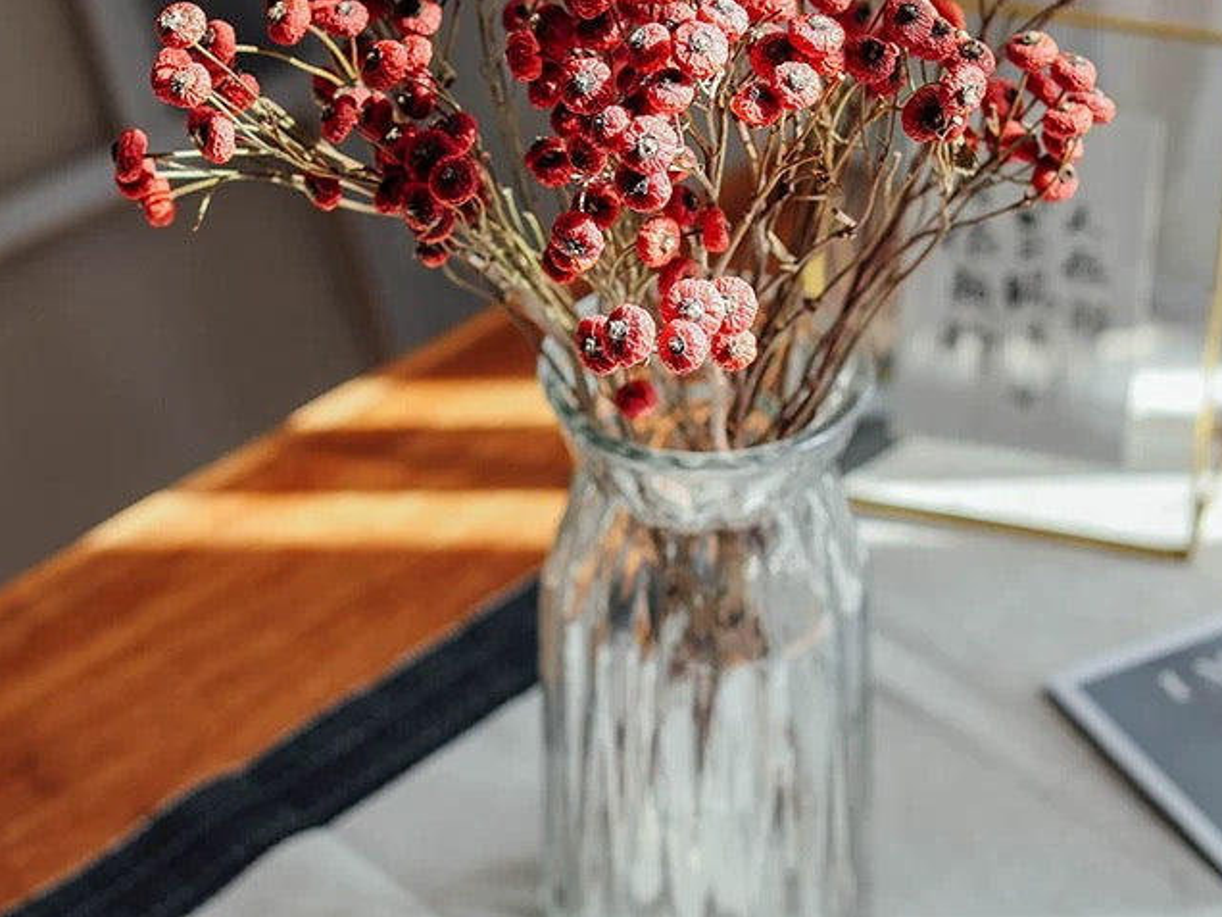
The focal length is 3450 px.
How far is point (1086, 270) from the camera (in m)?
1.29
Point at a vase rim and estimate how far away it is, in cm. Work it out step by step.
Position in the image: (715, 460)
Edge pixels: (562, 425), (854, 425)
Size in the image = 854 − 562 = 292 px
Physical size ≈ 8.7 cm
Distance from the camera = focal length × physical size ÷ size in the image = 3450 × 8.7 ÷ 292 = 102.8 cm
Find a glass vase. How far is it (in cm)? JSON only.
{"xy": [708, 721], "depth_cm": 108.0}
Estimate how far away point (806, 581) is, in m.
1.07
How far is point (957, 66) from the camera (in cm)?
91.0
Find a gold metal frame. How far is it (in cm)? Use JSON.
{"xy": [1217, 318], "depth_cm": 128.4}
